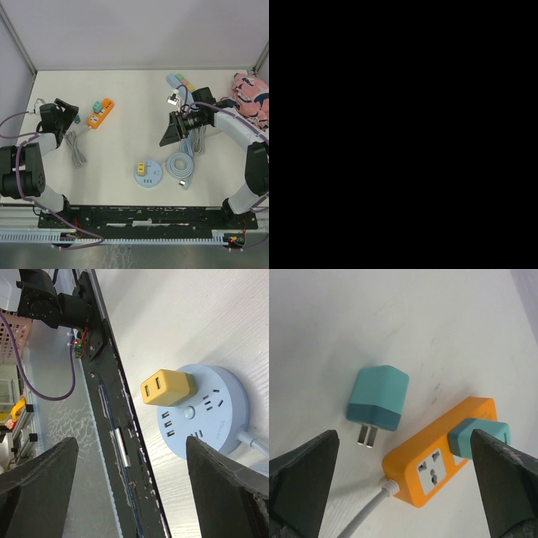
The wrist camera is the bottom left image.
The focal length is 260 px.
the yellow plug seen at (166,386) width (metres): 0.059
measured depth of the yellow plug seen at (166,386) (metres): 0.250
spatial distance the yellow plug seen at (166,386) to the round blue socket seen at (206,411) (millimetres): 53
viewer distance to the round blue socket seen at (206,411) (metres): 0.267
